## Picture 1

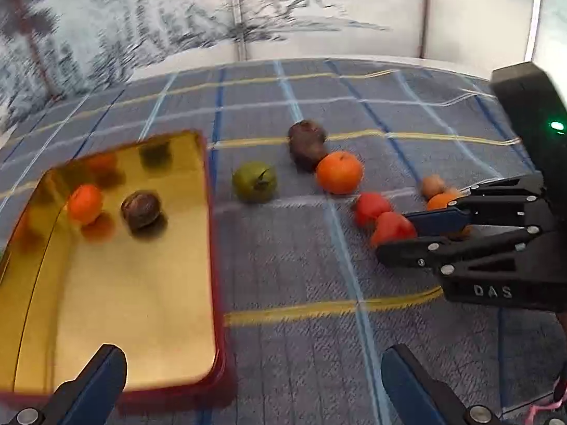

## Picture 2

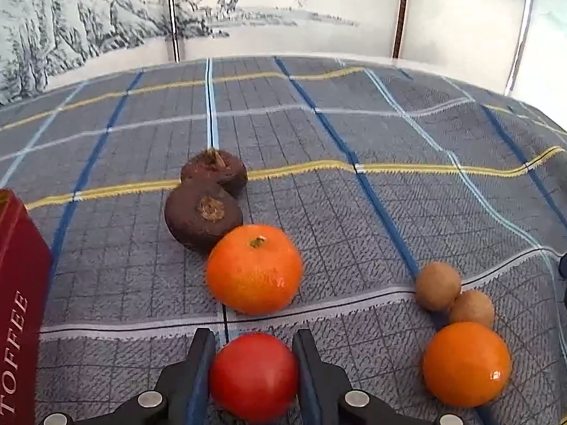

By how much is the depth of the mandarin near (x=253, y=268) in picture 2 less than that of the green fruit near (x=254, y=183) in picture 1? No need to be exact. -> 13 centimeters.
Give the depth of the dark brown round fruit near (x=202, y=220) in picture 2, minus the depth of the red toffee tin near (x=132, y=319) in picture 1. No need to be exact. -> -6 centimeters.
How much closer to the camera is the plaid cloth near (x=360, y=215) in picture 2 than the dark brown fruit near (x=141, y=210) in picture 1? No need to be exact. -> 7 centimeters.
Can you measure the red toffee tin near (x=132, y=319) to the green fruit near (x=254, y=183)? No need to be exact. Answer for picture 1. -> 14 centimeters.
